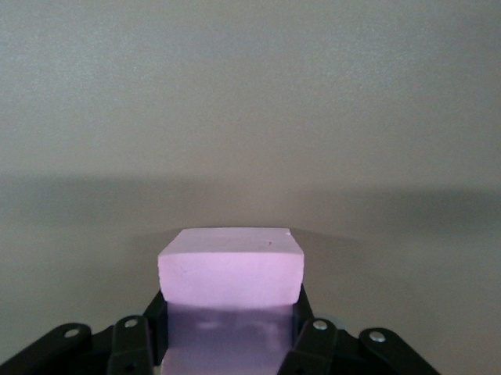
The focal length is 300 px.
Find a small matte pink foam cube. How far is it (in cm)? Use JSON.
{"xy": [211, 267], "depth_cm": 12.2}
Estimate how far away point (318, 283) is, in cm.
19.3
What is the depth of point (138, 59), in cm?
16.9
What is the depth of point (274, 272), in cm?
12.4
